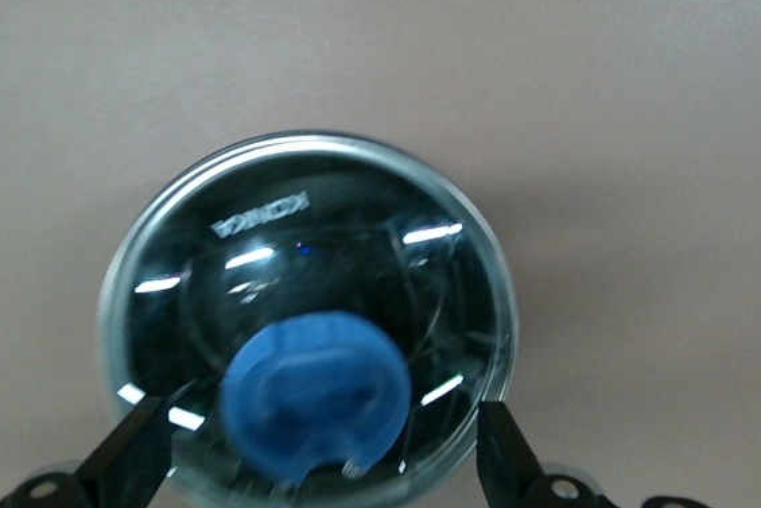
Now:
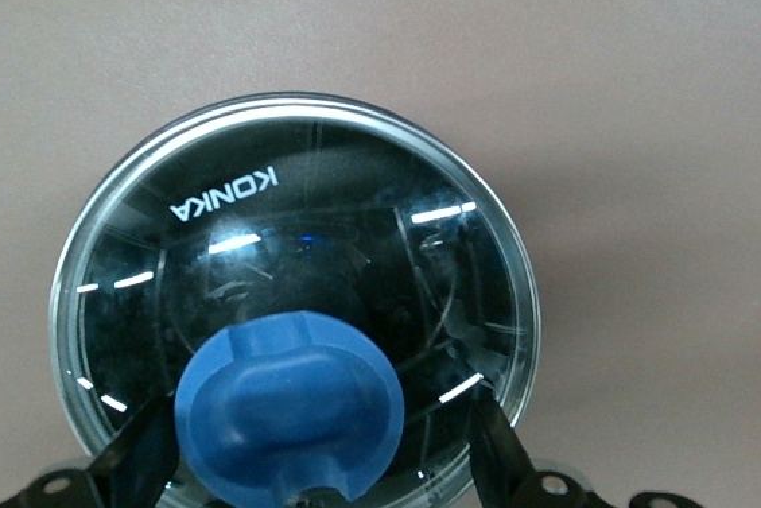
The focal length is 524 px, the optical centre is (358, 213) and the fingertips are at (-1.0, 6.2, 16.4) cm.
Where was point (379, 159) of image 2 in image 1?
[389, 191]
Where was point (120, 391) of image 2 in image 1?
[159, 379]
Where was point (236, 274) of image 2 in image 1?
[266, 280]
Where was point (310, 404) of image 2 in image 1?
[334, 389]
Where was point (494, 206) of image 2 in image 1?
[482, 232]
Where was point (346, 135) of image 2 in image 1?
[363, 169]
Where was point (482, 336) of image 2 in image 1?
[464, 344]
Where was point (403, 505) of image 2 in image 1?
[384, 492]
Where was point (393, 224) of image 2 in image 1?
[389, 244]
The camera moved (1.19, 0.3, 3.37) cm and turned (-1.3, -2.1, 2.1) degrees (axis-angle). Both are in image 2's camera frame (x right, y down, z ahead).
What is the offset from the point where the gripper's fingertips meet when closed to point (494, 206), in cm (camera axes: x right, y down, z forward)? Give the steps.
Match in image 1: (482, 232)
Lens distortion: small
Corrected for the turn = (482, 232) rotated by (1.3, 2.1, -2.1) degrees = (503, 215)
Parallax in x = 503 - 494 = 9 px, too small to triangulate
Depth by eye ≈ 17.6 cm
Right of the camera = (x - centre x) · depth / focal length = (494 - 358) · 17.6 / 524 = 4.6 cm
Down from the camera = (y - centre y) · depth / focal length = (206 - 213) · 17.6 / 524 = -0.2 cm
From the fingertips = (right, down, depth) - fingertips = (4.6, -0.2, 17.6) - (-1.0, 6.2, 16.4) = (5.6, -6.4, 1.2) cm
Would the fingertips close on that exact spot? no
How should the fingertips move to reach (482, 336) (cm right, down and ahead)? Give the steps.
Match in image 1: (464, 344)
Lens distortion: small
Corrected for the turn = (464, 344) rotated by (1.3, 2.1, -2.1) degrees = (488, 328)
Parallax in y = 328 - 336 = -8 px, too small to triangulate
Depth by eye ≈ 18.6 cm
Right of the camera = (x - centre x) · depth / focal length = (482 - 358) · 18.6 / 524 = 4.4 cm
Down from the camera = (y - centre y) · depth / focal length = (336 - 213) · 18.6 / 524 = 4.4 cm
From the fingertips = (right, down, depth) - fingertips = (4.4, 4.4, 18.6) - (-1.0, 6.2, 16.4) = (5.4, -1.8, 2.2) cm
Would the fingertips close on that exact spot? no
